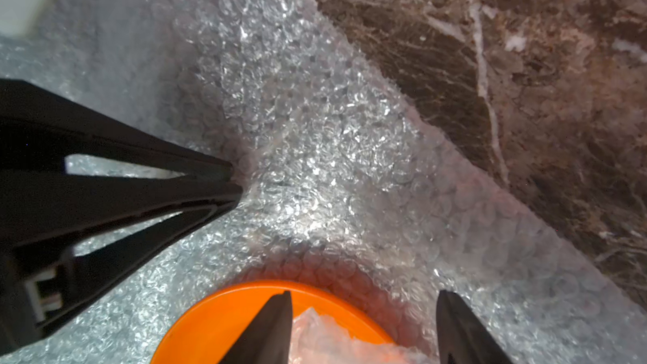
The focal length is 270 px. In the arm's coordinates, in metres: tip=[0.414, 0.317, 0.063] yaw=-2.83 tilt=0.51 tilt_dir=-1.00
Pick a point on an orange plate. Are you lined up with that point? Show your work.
Orange plate: at (199, 338)
Where the gripper would land: (373, 263)
Error right in the image ~ -0.092 m
Error up in the image ~ -0.041 m
Image right, in the arm's axes = (cos(yaw), sin(yaw)) = (cos(-2.83), sin(-2.83)) = (-0.952, -0.307)
Image up, in the arm's axes = (-sin(yaw), cos(yaw)) = (0.307, -0.952)
Move = error right * image right + error up * image up = -0.092 * (-0.952, -0.307) + (-0.041) * (0.307, -0.952) = (0.075, 0.067) m
New position = tip + move = (0.414, 0.317) + (0.075, 0.067) = (0.489, 0.384) m
Distance to move = sqrt(0.075**2 + 0.067**2) = 0.101 m
Lined up (within 0.02 m)? 0.101 >= 0.02, so no
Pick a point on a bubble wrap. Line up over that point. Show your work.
Bubble wrap: at (180, 38)
Where the gripper would land: (373, 263)
Error right in the image ~ -0.105 m
Error up in the image ~ 0.108 m
Image right, in the arm's axes = (cos(yaw), sin(yaw)) = (cos(-2.83), sin(-2.83)) = (-0.952, -0.307)
Image up, in the arm's axes = (-sin(yaw), cos(yaw)) = (0.307, -0.952)
Move = error right * image right + error up * image up = -0.105 * (-0.952, -0.307) + 0.108 * (0.307, -0.952) = (0.133, -0.071) m
New position = tip + move = (0.414, 0.317) + (0.133, -0.071) = (0.547, 0.246) m
Distance to move = sqrt(0.133**2 + (-0.071)**2) = 0.151 m
Already lined up (within 0.02 m)? 0.151 >= 0.02, so no
